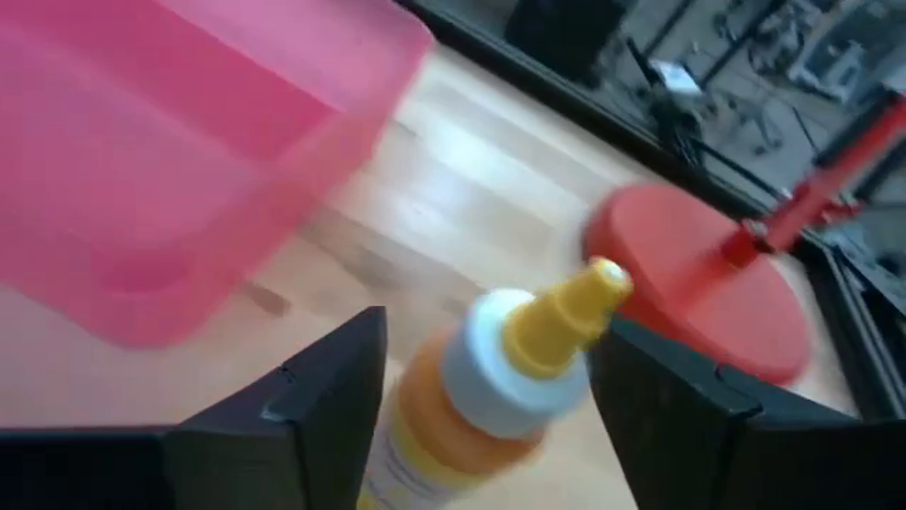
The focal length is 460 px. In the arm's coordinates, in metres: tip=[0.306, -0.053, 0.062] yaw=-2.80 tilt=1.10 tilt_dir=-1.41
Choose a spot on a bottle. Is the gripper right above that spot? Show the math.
Bottle: at (482, 383)
Spot straight below the gripper: (495, 334)
Gap right in the picture ≈ -0.008 m
Gap up in the picture ≈ -0.019 m
Picture right, in the arm's axes = (cos(yaw), sin(yaw)) = (cos(-2.80), sin(-2.80)) = (-0.942, -0.335)
Picture up, in the arm's axes = (-sin(yaw), cos(yaw)) = (0.335, -0.942)
Move = gap right × picture right + gap up × picture up = -0.008 × (-0.942, -0.335) + (-0.019) × (0.335, -0.942) = (0.001, 0.021) m
Goal = tip + move = (0.306, -0.053) + (0.001, 0.021) = (0.307, -0.032) m
Distance to move = √(0.001² + 0.021²) = 0.021 m
Lined up (within 0.02 m)? 0.021 ≥ 0.02, so no
